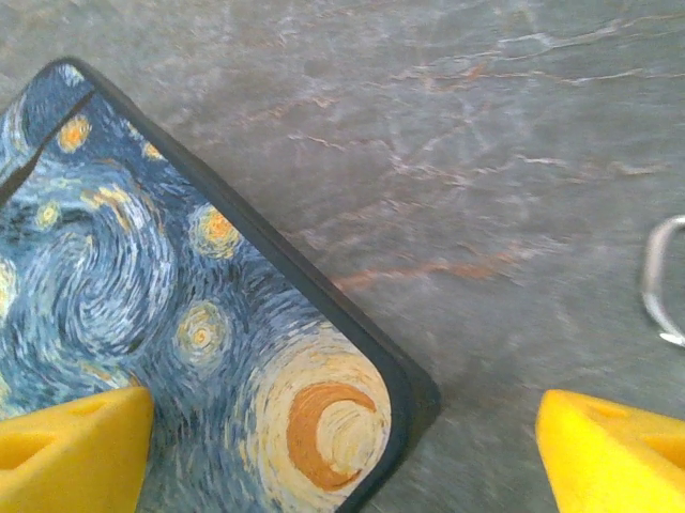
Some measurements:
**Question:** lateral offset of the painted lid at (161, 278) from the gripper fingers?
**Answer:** Best guess: 5 centimeters left.

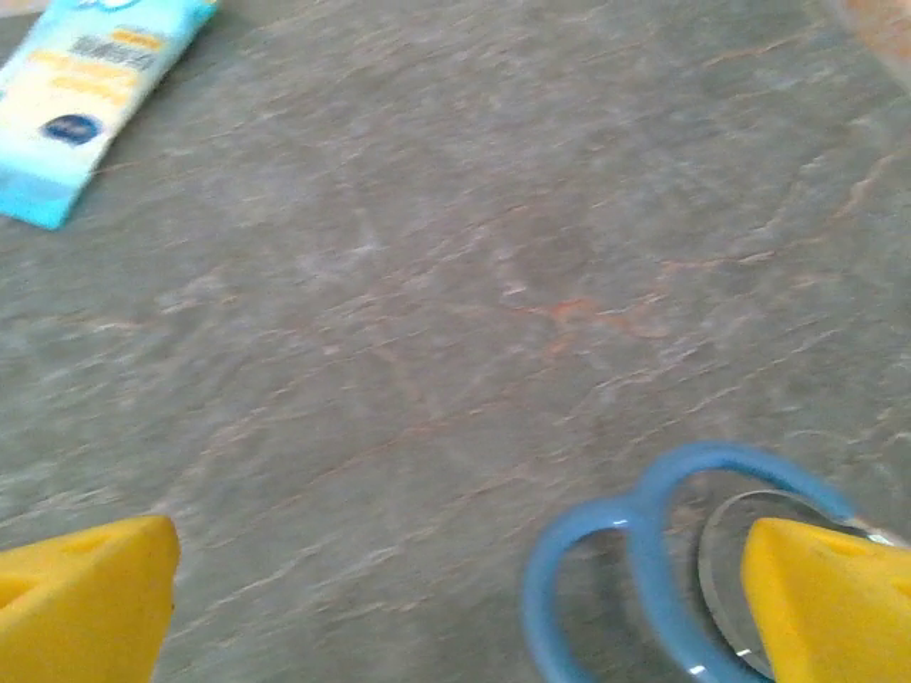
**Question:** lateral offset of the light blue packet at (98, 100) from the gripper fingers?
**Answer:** Best guess: 17 centimeters left.

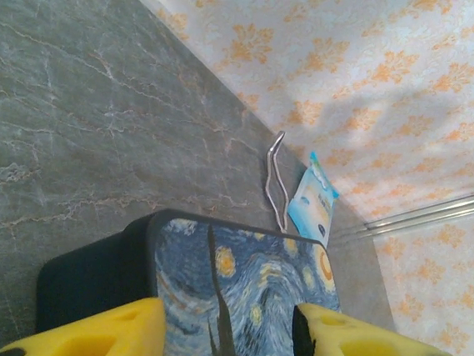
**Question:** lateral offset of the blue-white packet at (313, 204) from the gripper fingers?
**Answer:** Best guess: 12 centimeters right.

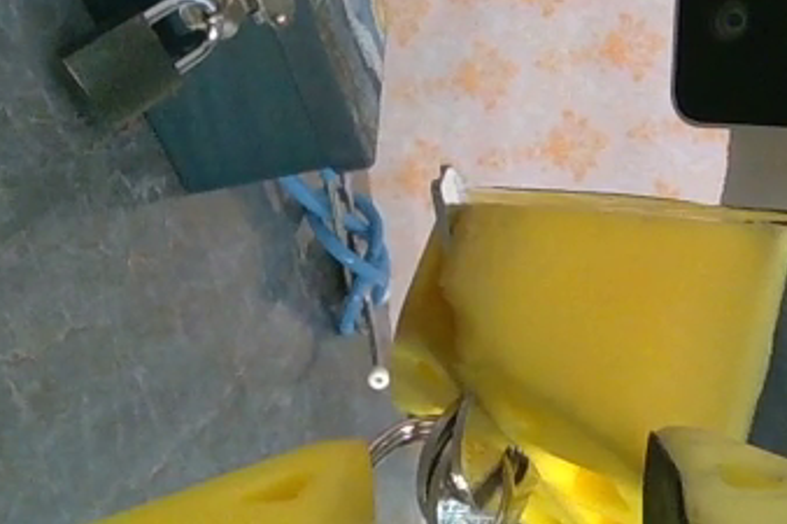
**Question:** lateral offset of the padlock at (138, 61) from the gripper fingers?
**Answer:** Best guess: 12 centimeters left.

